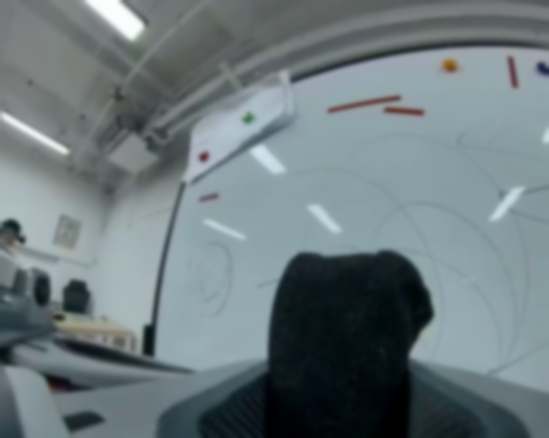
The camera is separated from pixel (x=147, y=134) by 282.8 cm.
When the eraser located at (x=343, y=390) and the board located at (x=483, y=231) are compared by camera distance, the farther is the board.
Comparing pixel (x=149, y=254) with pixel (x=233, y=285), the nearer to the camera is pixel (x=233, y=285).
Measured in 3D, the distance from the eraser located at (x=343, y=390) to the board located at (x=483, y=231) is 23.1 cm.
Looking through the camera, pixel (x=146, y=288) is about 245.4 cm away.
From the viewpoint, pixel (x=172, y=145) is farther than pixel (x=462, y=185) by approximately 290.2 cm.
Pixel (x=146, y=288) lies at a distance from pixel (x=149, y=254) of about 42.0 cm.
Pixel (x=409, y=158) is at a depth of 25.8 cm.
